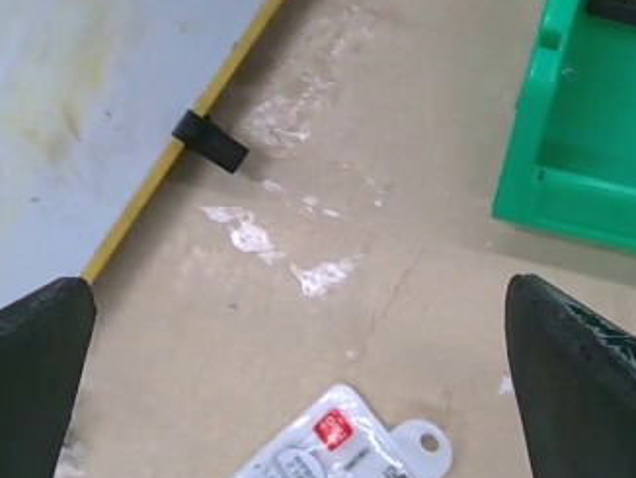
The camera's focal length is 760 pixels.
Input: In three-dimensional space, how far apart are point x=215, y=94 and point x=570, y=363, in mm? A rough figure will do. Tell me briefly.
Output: Around 238mm, point to point.
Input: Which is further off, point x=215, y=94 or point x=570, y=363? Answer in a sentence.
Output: That's point x=215, y=94.
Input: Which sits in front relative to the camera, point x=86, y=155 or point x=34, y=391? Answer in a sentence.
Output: Point x=34, y=391 is nearer.
